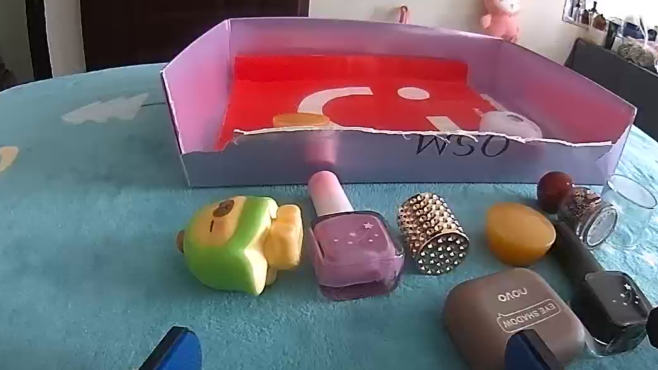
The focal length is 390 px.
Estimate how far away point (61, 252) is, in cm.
15.7
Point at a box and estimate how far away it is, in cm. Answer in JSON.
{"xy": [405, 166], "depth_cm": 21.9}
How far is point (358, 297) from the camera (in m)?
0.157
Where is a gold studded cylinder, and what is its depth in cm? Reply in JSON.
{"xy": [433, 235], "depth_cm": 16.3}
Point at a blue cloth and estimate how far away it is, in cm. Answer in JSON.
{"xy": [40, 326], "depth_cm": 12.0}
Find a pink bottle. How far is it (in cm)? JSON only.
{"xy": [348, 244], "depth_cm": 15.6}
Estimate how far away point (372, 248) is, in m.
0.156
